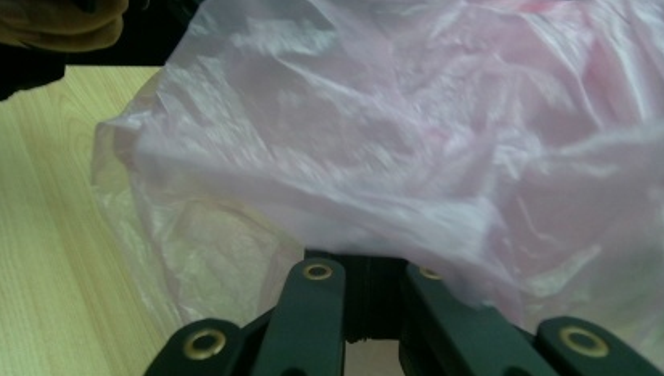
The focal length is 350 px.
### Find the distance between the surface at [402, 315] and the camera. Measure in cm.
7.7

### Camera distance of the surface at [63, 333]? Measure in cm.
22.0

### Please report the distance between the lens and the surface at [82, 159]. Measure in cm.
33.1

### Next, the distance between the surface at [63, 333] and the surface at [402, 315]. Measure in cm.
24.5

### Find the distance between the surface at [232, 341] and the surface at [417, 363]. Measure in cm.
3.8

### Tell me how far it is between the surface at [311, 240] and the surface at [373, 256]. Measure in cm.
1.6

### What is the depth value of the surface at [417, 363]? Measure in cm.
7.0

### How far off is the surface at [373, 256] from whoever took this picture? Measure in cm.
8.0

